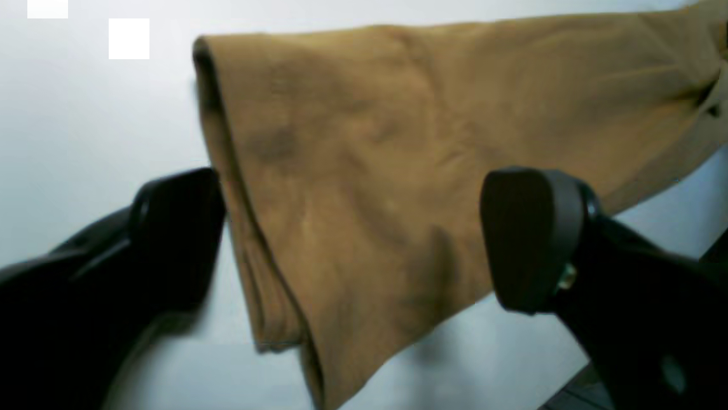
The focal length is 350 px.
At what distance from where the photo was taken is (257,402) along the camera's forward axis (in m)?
0.12

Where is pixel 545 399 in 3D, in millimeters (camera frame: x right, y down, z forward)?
(112, 120, 211)

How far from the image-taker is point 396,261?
0.479 feet

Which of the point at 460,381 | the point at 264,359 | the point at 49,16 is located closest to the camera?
the point at 49,16

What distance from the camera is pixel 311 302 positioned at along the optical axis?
0.396ft

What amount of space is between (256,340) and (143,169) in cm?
6.7

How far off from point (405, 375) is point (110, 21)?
0.16m

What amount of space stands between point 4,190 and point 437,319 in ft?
0.51

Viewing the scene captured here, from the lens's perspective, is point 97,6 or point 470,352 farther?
point 470,352

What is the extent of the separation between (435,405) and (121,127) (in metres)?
0.17

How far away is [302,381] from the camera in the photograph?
5.07 inches

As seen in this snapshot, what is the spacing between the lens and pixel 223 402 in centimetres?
11.6

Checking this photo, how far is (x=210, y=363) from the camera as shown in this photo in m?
0.11

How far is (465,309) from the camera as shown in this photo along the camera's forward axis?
6.42 inches

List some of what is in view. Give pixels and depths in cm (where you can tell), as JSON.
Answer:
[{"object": "cloth", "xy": [391, 187]}, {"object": "pale tabletop", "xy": [73, 118], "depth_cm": 9.3}]

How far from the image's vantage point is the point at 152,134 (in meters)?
0.10

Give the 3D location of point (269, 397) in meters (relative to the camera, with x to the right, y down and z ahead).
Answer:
(-0.034, 0.069, 0.123)

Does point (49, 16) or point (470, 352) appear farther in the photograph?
point (470, 352)
